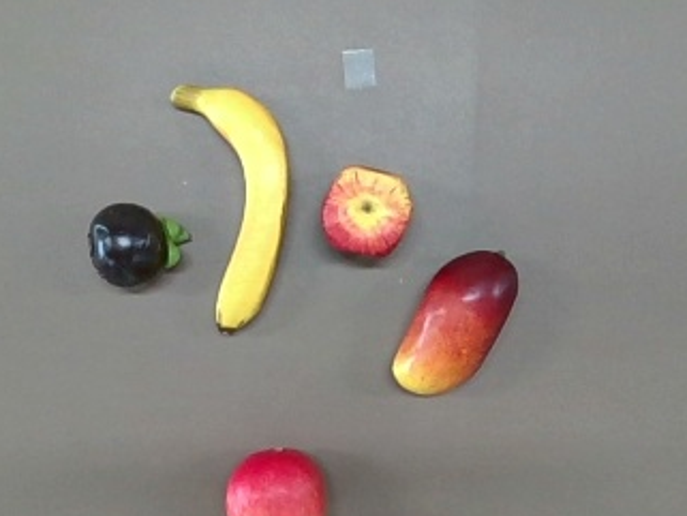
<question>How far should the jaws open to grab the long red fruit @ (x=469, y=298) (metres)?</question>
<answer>0.059 metres</answer>
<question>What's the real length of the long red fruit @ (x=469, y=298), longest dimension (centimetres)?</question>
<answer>11.7 centimetres</answer>
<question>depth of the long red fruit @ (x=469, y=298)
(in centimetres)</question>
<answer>59.8 centimetres</answer>
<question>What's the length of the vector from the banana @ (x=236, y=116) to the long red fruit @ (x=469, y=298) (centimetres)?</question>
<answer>21.9 centimetres</answer>
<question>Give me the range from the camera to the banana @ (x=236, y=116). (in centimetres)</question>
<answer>62.1 centimetres</answer>
